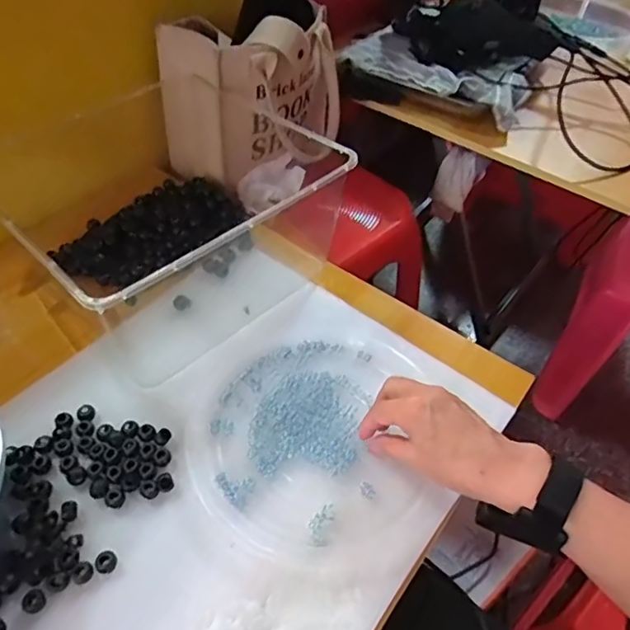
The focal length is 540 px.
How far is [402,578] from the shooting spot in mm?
453

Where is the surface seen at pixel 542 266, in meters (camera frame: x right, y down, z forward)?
(0.522, -0.111, 1.233)

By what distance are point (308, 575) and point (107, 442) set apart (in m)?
0.223

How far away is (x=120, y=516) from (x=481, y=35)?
917 millimetres

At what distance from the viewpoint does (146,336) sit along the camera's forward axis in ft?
1.964

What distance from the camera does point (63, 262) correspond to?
25.68 inches

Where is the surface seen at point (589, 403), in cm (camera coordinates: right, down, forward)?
(61.4, 19.8, 120.0)

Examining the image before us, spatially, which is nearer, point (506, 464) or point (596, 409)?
point (506, 464)

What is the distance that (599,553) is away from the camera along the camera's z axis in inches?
15.12

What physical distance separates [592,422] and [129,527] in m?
1.074

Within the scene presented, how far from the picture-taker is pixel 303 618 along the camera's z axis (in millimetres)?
427

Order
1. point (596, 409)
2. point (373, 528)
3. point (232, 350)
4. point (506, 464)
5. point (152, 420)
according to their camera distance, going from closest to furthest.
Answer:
point (506, 464) < point (373, 528) < point (152, 420) < point (232, 350) < point (596, 409)

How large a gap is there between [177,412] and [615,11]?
3.984 feet

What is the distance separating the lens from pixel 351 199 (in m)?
0.893

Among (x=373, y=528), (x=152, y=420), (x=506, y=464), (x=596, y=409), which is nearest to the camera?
(x=506, y=464)

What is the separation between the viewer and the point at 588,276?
0.943 metres

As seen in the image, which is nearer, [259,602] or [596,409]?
[259,602]

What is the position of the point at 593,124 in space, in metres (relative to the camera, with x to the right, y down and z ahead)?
(0.451, -0.310, 0.870)

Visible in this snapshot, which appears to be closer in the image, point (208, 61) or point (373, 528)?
point (373, 528)

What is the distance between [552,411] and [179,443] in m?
0.899

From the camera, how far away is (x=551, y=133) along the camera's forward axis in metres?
0.826

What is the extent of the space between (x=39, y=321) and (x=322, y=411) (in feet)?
1.253

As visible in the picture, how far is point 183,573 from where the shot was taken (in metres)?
0.443
